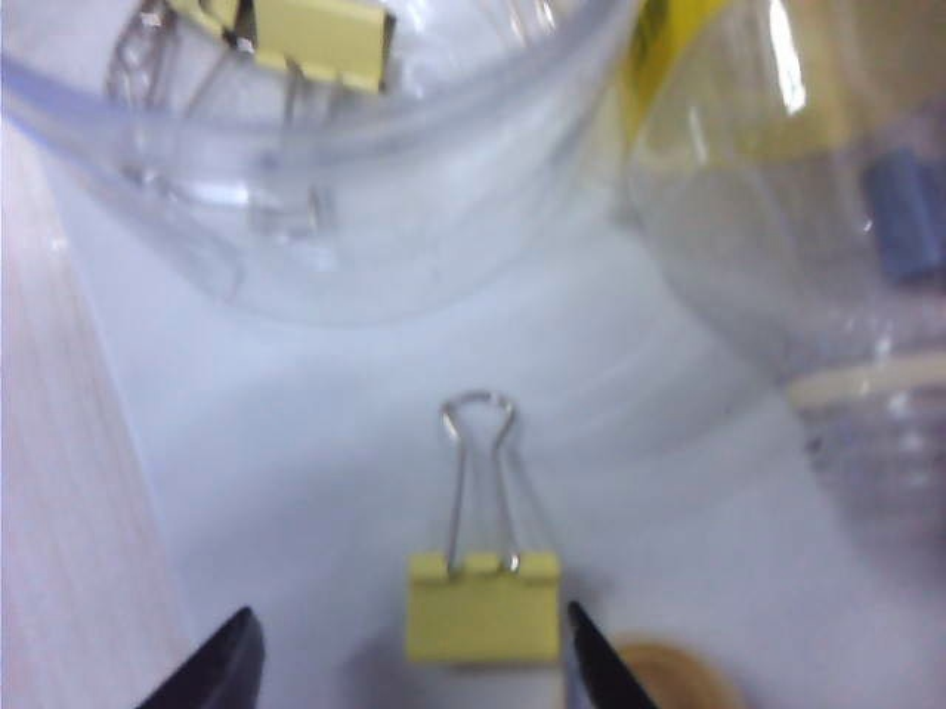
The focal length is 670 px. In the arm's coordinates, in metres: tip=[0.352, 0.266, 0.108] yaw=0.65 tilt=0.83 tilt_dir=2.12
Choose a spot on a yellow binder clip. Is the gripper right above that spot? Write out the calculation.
Yellow binder clip: at (484, 606)
Where the gripper would land: (416, 603)
Offset right in the image ≈ 0.011 m
Offset up in the image ≈ 0.000 m
Image right, in the arm's axes = (cos(yaw), sin(yaw)) = (cos(0.65), sin(0.65)) = (0.796, 0.605)
Image up, in the arm's axes = (-sin(yaw), cos(yaw)) = (-0.605, 0.796)
Move = offset right × image right + offset up × image up = 0.011 × (0.796, 0.605) + 0.000 × (-0.605, 0.796) = (0.009, 0.007) m
Target = tip + move = (0.352, 0.266) + (0.009, 0.007) = (0.361, 0.273) m
Distance to move = √(0.009² + 0.007²) = 0.011 m
Lined up (within 0.02 m)? 0.011 < 0.02, so yes
